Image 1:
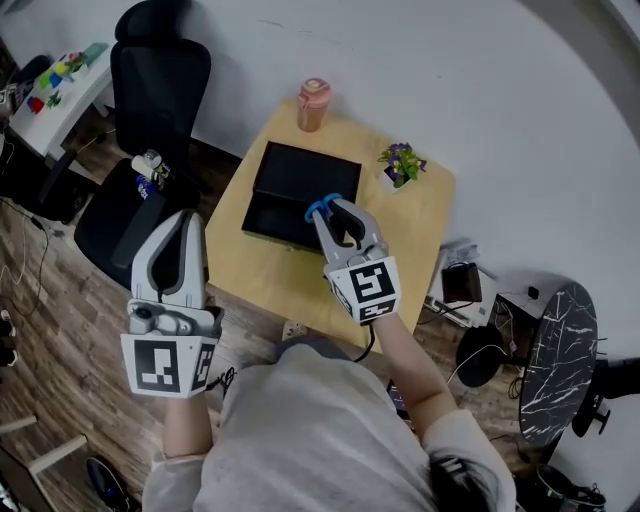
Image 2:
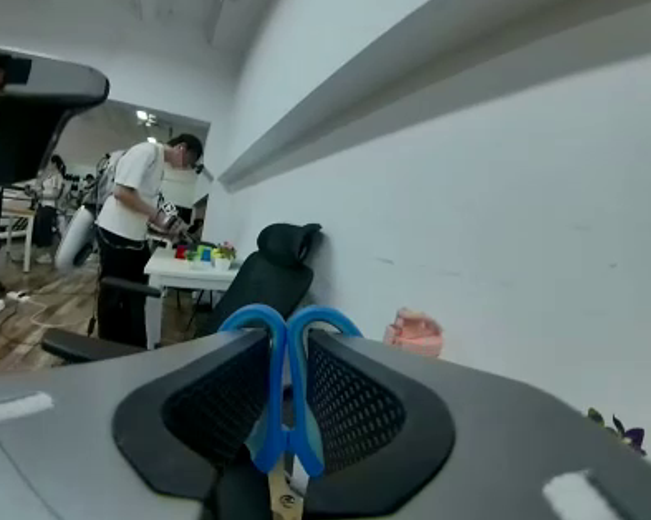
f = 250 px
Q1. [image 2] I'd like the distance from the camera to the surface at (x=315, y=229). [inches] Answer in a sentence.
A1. The surface at (x=315, y=229) has a depth from the camera of 31.0 inches.

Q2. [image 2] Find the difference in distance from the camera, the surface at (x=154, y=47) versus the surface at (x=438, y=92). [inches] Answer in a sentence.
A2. From the viewpoint, the surface at (x=154, y=47) is farther than the surface at (x=438, y=92) by approximately 46.1 inches.

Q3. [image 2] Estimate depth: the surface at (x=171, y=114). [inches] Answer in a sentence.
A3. Looking through the camera, the surface at (x=171, y=114) is about 77.8 inches away.

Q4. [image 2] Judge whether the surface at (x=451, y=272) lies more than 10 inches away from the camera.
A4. yes

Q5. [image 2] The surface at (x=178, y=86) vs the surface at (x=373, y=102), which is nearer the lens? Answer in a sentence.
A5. The surface at (x=178, y=86) and the surface at (x=373, y=102) differ in depth, and the closer of them is the surface at (x=373, y=102).

